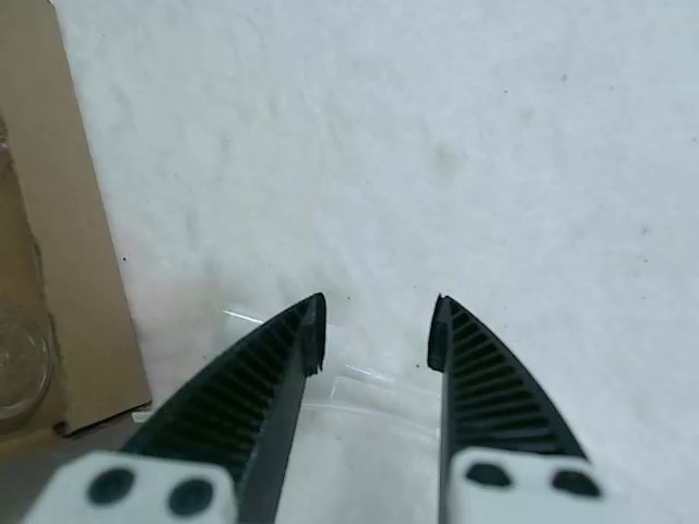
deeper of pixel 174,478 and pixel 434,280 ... pixel 434,280
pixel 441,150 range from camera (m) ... 0.189
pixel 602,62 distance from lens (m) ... 0.193
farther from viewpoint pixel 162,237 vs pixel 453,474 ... pixel 162,237
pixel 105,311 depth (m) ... 0.163
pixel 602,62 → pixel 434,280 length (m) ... 0.109
